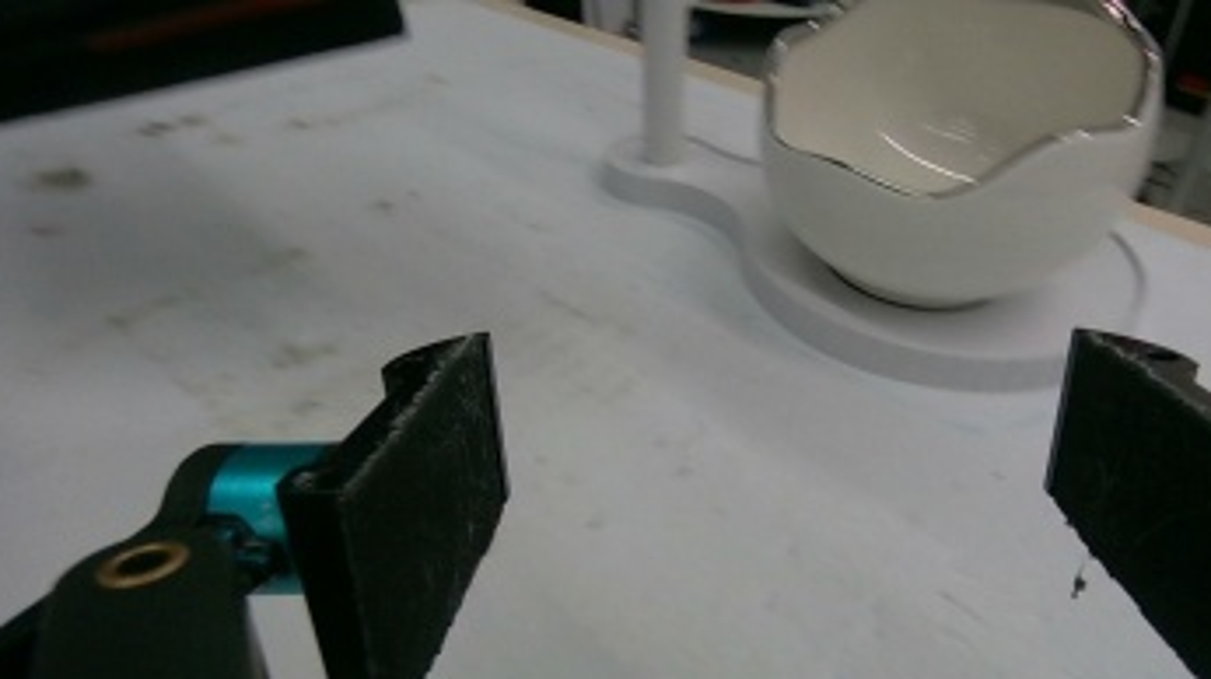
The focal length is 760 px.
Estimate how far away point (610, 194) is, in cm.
37.4
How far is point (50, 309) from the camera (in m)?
0.287
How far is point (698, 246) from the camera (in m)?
0.339
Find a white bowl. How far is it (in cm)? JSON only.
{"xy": [960, 113], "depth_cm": 31.1}
